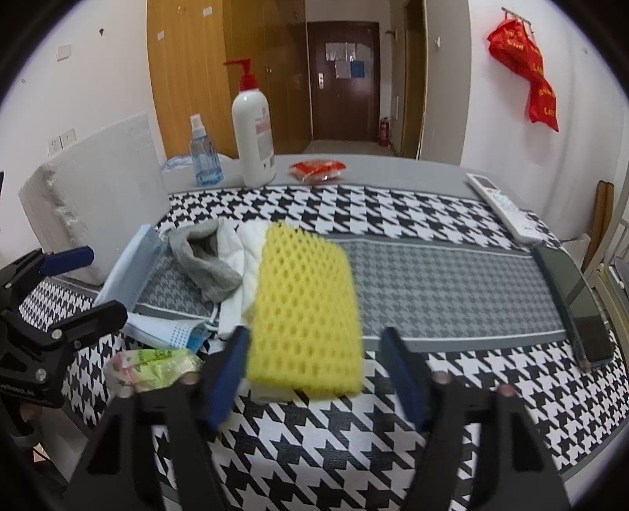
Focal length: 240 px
the spot at <510, 184> depth: 39 inches
nearer item, the spot at <356, 470> vs the spot at <469, 407>: The spot at <469, 407>
the spot at <511, 254> distance to camera: 8 inches
nearest pick (the spot at <178, 392>, the spot at <133, 190>): The spot at <178, 392>
the spot at <123, 154> depth from viewpoint: 8 inches
